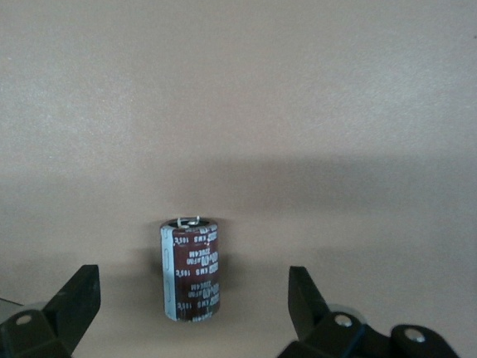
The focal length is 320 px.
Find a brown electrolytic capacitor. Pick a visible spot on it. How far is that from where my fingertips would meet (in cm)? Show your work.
Where the fingertips would meet: at (194, 283), depth ≈ 16.4 cm
Brown electrolytic capacitor: at (192, 271), depth ≈ 15.6 cm
Ahead = object depth - fingertip depth = 15.6 - 16.4 = -0.8 cm
Right of the fingertips ≈ 0.0 cm
Down from the fingertips ≈ -0.9 cm
Straight-line distance = sqrt(ahead^2 + right^2 + down^2) = sqrt((-0.8)^2 + 0.0^2 + (-0.9)^2) = 1.2 cm
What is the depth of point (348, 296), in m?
0.188
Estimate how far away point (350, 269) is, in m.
0.187
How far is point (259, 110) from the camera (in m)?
0.182
